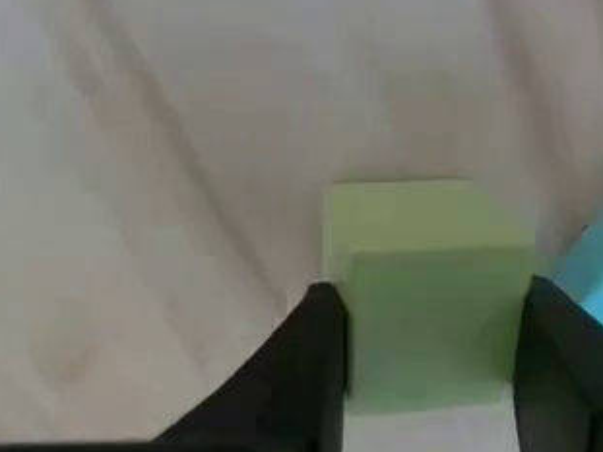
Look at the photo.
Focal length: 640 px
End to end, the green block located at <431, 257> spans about 4 centimeters.
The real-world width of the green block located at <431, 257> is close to 3 centimeters.
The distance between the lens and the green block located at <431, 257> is 10 centimeters.
